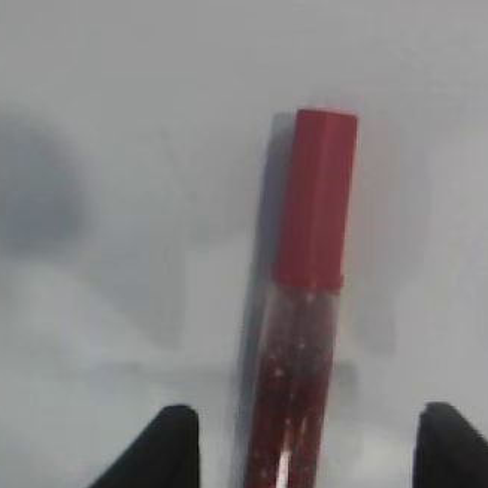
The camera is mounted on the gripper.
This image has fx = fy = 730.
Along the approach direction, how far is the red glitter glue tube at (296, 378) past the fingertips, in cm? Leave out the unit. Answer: 2.1
